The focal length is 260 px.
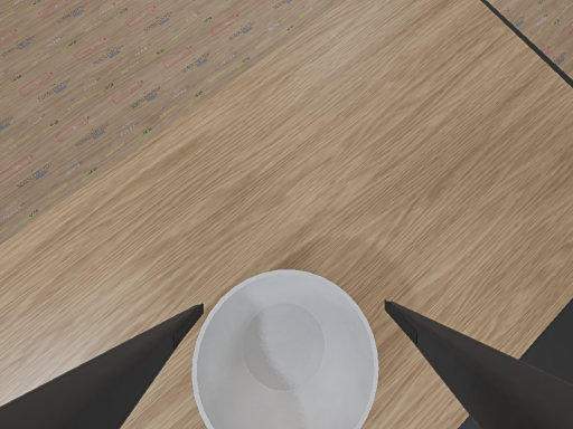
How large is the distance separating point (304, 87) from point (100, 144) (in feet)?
2.833

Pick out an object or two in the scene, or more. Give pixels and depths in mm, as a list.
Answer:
- bowl (285,356): 211 mm

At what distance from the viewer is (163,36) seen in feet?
3.041

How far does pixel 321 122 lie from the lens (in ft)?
0.821

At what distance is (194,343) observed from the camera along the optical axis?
0.696 ft

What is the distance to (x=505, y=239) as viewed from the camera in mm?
241

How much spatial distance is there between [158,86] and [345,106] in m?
0.871

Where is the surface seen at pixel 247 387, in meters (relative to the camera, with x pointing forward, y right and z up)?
(0.200, -0.029, -0.131)

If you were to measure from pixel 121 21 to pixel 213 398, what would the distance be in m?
1.218

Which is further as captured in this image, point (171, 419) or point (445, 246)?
point (445, 246)

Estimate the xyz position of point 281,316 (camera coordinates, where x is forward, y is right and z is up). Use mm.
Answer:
(215, -4, -84)

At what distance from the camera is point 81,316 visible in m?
0.211

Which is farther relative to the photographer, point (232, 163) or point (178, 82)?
point (178, 82)

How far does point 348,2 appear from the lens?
0.274 meters

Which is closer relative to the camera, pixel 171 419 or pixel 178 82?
pixel 171 419

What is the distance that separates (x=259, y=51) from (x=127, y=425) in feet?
3.423

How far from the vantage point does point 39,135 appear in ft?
2.770

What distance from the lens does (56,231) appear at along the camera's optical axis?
0.724 ft
